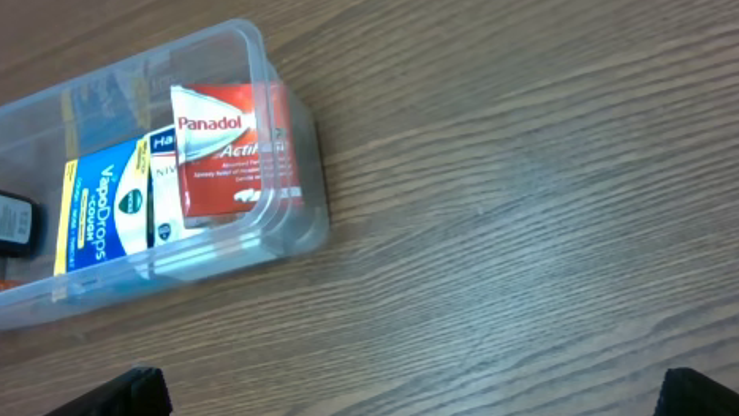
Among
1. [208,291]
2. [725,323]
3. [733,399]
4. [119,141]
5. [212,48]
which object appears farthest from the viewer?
[119,141]

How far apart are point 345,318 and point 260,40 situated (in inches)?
7.15

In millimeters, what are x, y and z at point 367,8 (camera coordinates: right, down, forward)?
(-1, -157, 404)

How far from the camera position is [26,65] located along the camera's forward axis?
527 mm

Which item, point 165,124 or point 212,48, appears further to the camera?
point 165,124

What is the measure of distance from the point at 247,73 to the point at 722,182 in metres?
0.301

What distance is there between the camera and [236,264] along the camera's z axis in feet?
1.167

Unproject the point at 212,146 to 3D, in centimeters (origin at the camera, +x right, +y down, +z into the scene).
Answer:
(-9.6, -3.8, 32.3)

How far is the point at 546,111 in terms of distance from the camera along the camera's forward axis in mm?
332

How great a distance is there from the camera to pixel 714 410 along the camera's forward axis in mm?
73

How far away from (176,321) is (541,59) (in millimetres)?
322

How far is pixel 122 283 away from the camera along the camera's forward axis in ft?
1.113

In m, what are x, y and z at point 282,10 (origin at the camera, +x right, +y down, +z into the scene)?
(-0.072, -0.165, 0.434)

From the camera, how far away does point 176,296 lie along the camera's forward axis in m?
0.393

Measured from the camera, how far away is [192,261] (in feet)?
1.048

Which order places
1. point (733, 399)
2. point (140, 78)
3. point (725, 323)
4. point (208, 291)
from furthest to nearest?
1. point (208, 291)
2. point (140, 78)
3. point (725, 323)
4. point (733, 399)

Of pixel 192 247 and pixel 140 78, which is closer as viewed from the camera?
pixel 192 247

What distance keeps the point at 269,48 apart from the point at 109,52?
171 mm

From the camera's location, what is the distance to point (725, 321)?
267mm

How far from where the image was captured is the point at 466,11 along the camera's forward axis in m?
0.373

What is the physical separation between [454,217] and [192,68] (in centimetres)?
19.6

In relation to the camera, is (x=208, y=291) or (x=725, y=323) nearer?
(x=725, y=323)

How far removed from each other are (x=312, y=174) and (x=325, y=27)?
0.464ft
